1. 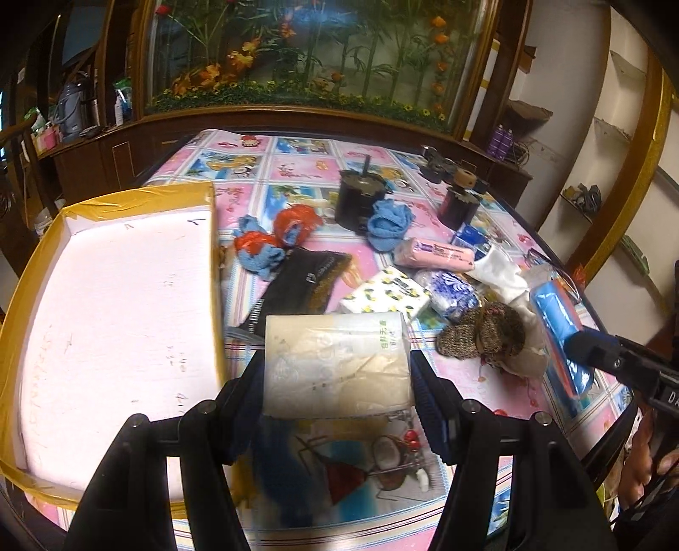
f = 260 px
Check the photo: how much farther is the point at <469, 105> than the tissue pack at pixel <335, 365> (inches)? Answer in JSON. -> {"answer_in": 40.4}
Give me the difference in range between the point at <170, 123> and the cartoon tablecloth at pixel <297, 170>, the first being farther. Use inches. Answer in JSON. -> {"answer_in": 19.6}
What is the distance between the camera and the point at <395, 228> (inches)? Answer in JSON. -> {"answer_in": 11.1}
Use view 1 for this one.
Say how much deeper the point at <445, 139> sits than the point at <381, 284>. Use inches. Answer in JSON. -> {"answer_in": 40.4}
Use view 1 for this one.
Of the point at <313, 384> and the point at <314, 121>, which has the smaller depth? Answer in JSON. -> {"answer": "point at <313, 384>"}
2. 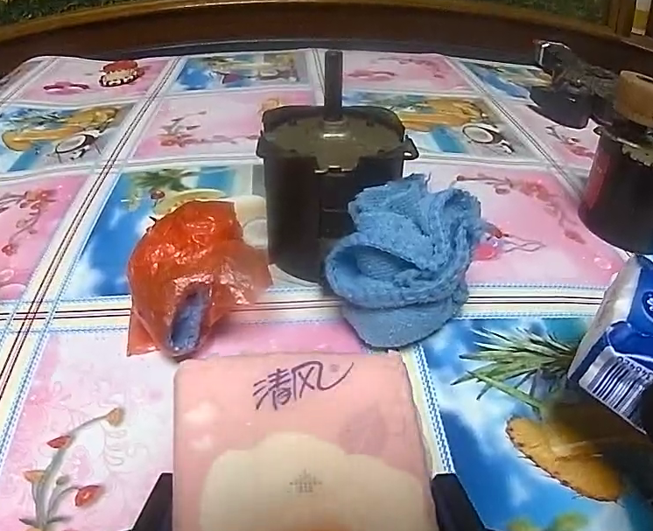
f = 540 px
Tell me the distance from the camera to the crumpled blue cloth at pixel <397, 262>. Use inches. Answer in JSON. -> {"answer_in": 7.3}
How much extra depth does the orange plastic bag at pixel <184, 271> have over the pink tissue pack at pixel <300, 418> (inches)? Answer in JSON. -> {"answer_in": 2.8}
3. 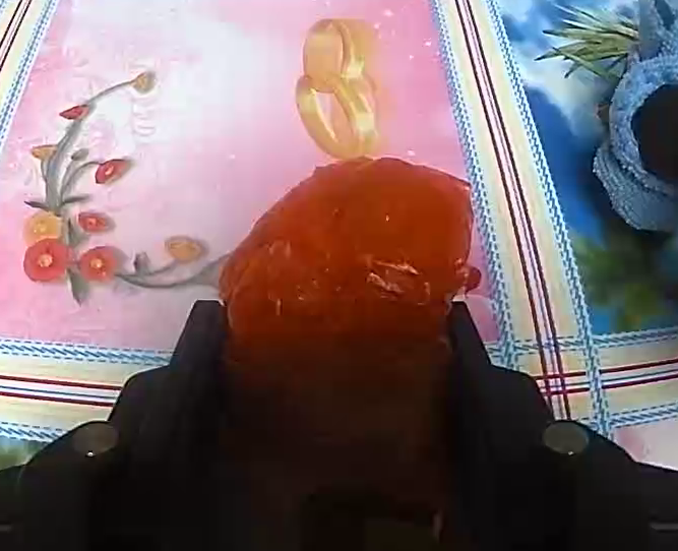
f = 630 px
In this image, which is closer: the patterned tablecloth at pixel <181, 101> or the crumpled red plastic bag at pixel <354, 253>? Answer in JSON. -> {"answer": "crumpled red plastic bag"}
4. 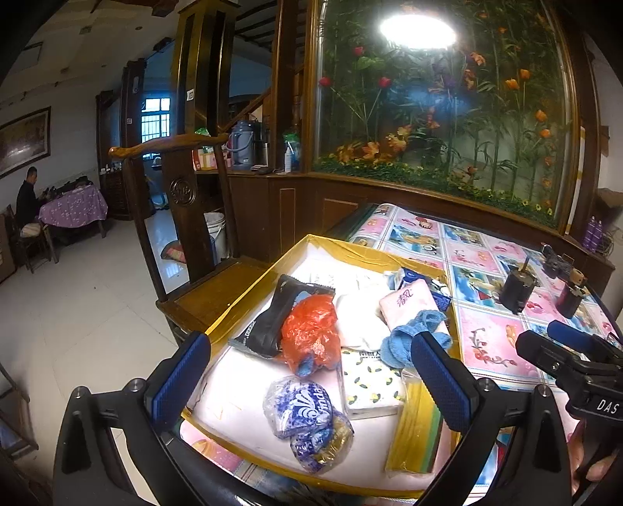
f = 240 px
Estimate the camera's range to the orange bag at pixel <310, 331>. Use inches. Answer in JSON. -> {"answer_in": 7.0}
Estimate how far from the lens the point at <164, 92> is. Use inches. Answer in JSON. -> {"answer_in": 122.1}
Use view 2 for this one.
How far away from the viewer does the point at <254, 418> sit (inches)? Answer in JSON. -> {"answer_in": 4.5}
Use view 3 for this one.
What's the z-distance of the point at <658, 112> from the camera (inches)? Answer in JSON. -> {"answer_in": 4.7}
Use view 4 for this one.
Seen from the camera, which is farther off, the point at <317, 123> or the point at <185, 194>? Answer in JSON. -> {"answer": "point at <317, 123>"}
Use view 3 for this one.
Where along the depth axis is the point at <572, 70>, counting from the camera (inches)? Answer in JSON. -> {"answer_in": 7.1}
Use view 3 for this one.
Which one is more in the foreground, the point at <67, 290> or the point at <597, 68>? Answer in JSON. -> {"answer": "point at <67, 290>"}
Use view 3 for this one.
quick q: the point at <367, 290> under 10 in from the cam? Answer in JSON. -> {"answer": true}
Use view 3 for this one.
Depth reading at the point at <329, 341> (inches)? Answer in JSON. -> {"answer_in": 4.2}
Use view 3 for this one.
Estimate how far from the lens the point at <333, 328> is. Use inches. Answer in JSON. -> {"answer_in": 4.1}
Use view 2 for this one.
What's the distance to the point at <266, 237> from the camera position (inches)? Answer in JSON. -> {"answer_in": 10.3}
